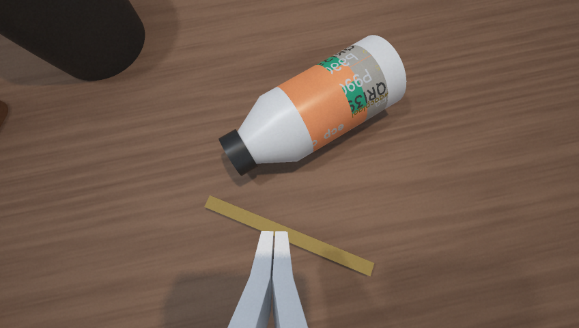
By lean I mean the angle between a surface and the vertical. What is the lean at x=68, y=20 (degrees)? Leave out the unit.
2
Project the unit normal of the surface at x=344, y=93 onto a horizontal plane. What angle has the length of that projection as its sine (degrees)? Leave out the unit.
22
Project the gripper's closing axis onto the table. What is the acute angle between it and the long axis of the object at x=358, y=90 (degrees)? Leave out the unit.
32
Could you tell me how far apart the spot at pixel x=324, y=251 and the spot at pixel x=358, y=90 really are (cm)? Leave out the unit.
11
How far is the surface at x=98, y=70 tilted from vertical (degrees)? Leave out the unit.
5
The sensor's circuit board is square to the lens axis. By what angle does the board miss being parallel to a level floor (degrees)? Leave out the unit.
14
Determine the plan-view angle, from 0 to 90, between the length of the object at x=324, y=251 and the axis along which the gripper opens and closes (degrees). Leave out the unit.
21
